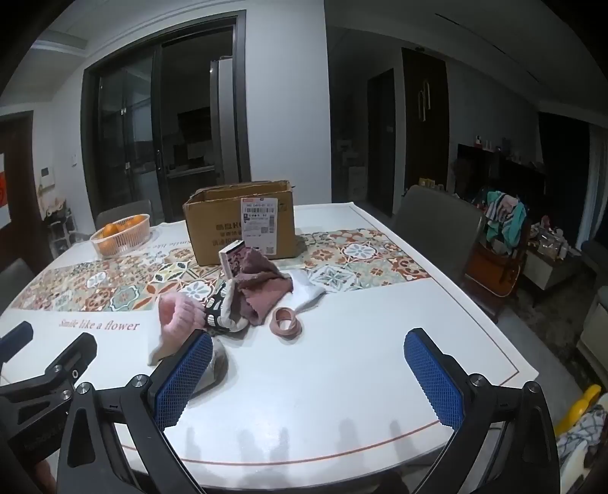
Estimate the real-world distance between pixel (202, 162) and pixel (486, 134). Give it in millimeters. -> That's roughly 4399 mm.
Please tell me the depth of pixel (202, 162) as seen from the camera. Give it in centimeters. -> About 335.1 cm from the camera.
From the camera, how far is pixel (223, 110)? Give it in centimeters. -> About 144.5 cm.
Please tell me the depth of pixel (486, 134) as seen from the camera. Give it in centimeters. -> 219.3 cm from the camera.
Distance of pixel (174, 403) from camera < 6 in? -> yes
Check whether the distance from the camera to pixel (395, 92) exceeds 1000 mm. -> yes
